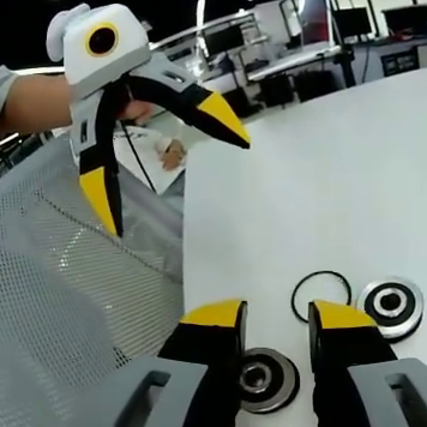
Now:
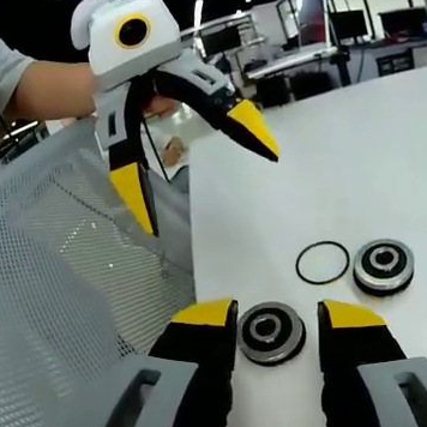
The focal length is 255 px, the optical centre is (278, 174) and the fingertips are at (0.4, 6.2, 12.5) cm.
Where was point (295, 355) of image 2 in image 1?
[290, 402]
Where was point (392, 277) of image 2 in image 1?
[400, 324]
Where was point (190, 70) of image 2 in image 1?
[160, 72]
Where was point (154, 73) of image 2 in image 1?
[126, 79]
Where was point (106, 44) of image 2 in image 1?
[78, 54]
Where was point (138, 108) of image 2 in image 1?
[112, 114]
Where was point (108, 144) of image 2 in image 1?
[79, 151]
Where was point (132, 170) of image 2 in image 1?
[98, 175]
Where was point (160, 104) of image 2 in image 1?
[135, 109]
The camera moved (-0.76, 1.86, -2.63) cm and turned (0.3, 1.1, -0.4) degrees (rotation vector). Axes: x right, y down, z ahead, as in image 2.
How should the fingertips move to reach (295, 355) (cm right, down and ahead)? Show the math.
Match in image 1: (290, 402)
Lens distortion: too large to triangulate
Depth ≈ 12.5 cm
Right of the camera ≈ 1.0 cm
Down from the camera ≈ 10.9 cm
From the fingertips = (right, down, depth) - fingertips = (1.0, 10.9, 12.5) - (0.4, 6.2, 12.5) = (0.6, 4.7, 0.0) cm
Between the fingers? no
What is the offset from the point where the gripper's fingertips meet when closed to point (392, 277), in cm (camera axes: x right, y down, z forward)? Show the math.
Match in image 1: (400, 324)
Lens distortion: too large to triangulate
Depth ≈ 13.7 cm
Right of the camera ≈ 7.1 cm
Down from the camera ≈ 6.4 cm
From the fingertips = (right, down, depth) - fingertips = (7.1, 6.4, 13.7) - (0.4, 6.2, 12.5) = (6.7, 0.2, 1.2) cm
Between the fingers? no
